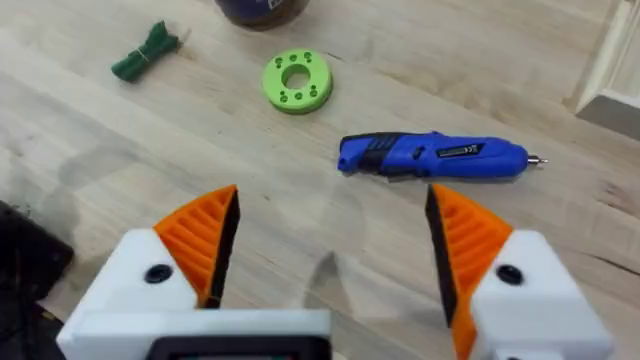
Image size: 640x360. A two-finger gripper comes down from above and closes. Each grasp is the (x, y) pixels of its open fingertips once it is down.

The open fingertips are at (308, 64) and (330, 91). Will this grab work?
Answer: No

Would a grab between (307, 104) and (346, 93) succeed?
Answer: No

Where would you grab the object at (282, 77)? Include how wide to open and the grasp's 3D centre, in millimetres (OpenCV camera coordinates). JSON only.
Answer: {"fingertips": [[300, 84], [337, 71]], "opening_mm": 52, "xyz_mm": [-7, -127, 481]}

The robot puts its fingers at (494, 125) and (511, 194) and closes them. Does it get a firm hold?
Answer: No

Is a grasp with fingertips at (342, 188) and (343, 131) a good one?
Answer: No

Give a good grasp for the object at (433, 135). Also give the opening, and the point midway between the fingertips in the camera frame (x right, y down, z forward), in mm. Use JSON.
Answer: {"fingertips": [[426, 187], [427, 129]], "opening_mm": 71, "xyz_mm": [118, -19, 425]}

